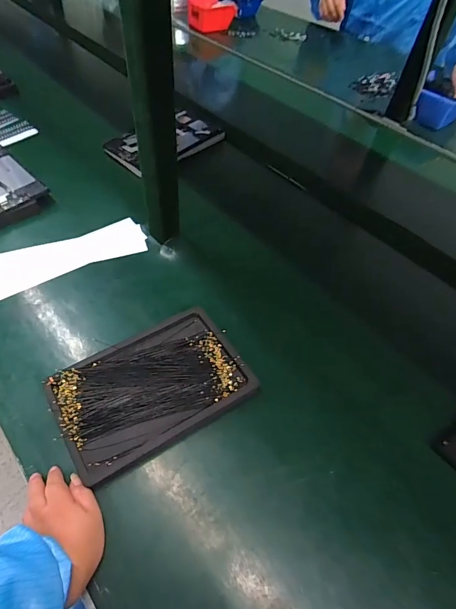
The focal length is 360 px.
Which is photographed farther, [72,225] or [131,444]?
[72,225]

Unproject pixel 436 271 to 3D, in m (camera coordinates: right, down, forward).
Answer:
(0.339, -0.049, 0.651)

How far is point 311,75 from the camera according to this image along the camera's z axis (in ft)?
4.839

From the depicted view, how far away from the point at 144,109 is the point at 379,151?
2.624 ft

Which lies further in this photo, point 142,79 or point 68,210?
point 68,210

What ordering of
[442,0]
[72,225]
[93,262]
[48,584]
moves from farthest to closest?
[442,0] → [72,225] → [93,262] → [48,584]

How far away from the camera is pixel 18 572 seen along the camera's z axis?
0.811 ft

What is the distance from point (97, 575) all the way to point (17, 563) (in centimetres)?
11.3

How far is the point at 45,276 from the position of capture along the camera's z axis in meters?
0.573

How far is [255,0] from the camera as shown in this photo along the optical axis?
4.539ft

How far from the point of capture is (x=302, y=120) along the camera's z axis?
185.7cm

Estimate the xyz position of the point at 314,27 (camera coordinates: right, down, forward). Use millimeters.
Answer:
(306, -1037, 1502)

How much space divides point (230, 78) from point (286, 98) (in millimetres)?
287

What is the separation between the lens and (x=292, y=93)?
5.958 feet

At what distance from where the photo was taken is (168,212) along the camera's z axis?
59.3 cm

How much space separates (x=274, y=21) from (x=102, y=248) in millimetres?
1362

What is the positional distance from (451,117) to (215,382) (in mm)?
1000

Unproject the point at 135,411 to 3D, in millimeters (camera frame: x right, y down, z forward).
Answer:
(-119, 137, 428)

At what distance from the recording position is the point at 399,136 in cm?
99.3

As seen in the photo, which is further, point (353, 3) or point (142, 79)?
point (353, 3)

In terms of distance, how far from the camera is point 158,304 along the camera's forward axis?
565mm

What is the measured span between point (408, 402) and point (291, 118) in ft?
5.630

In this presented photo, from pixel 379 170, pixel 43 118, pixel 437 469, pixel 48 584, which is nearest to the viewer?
pixel 48 584
